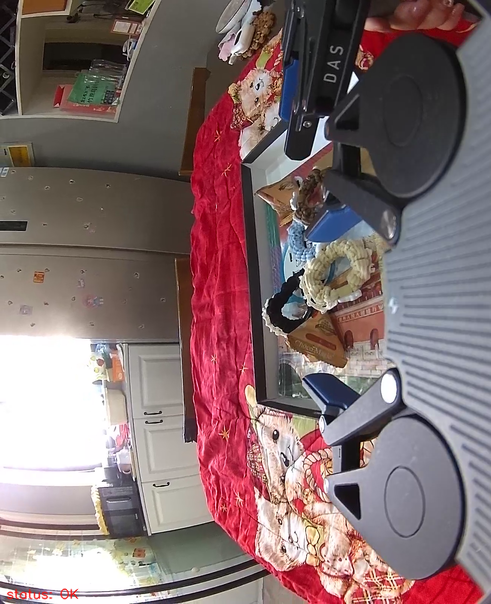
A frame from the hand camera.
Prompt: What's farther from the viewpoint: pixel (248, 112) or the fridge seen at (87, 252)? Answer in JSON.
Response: {"result": "fridge seen at (87, 252)"}

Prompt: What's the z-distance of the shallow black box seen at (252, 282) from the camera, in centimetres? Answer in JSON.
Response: {"result_cm": 33.5}

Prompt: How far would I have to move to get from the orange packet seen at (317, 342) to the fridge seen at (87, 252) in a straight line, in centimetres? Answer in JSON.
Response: {"result_cm": 131.0}

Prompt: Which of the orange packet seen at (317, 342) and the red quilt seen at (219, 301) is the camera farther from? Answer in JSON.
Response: {"result": "red quilt"}

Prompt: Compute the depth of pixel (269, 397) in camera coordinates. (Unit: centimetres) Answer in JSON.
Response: {"result_cm": 31.3}

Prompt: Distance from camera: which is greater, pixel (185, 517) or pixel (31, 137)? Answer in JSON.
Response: {"result": "pixel (185, 517)"}

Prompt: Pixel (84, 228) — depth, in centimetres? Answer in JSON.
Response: {"result_cm": 122.2}

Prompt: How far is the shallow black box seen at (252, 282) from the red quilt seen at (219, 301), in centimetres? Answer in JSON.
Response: {"result_cm": 14.5}

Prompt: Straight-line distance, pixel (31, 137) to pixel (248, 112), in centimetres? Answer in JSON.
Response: {"result_cm": 135.3}

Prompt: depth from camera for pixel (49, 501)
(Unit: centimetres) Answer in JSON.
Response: {"result_cm": 137.4}

